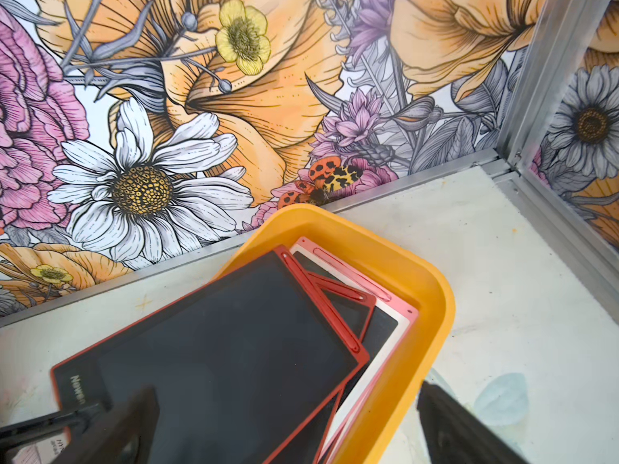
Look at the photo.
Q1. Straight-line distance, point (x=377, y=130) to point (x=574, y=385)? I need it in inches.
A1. My estimate is 14 inches.

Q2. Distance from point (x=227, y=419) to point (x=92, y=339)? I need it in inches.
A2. Approximately 15 inches.

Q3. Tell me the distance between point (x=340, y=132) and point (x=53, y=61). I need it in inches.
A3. Just about 14 inches.

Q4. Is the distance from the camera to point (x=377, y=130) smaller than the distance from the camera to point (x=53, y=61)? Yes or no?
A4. No

